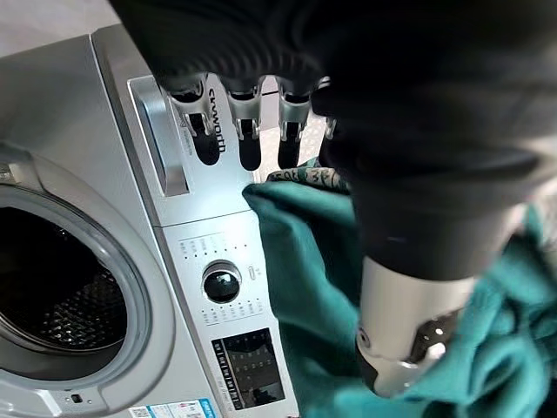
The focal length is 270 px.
The z-distance from the camera to pixel [207, 306] is thirty-seven centimetres.
From the camera's viewpoint, the closer of pixel [231, 403] and pixel [133, 140] is pixel [133, 140].
The image puts pixel [248, 257] at a depth of thirty-five centimetres.
